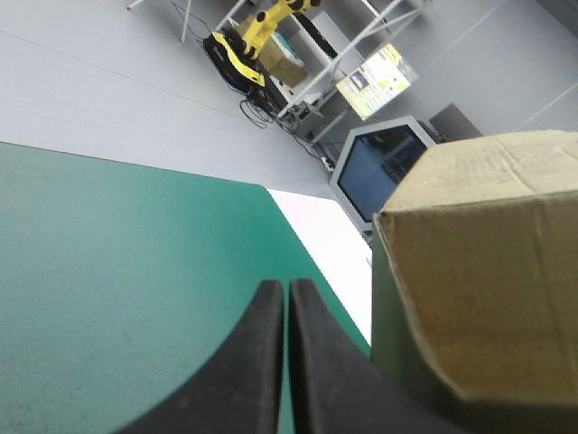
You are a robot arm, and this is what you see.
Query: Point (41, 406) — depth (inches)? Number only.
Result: 14.8
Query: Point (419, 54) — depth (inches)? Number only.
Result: 136.1
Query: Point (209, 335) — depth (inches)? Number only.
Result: 22.8
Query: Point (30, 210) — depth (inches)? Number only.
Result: 19.5
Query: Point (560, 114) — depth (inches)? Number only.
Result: 119.1
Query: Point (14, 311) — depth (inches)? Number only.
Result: 16.2
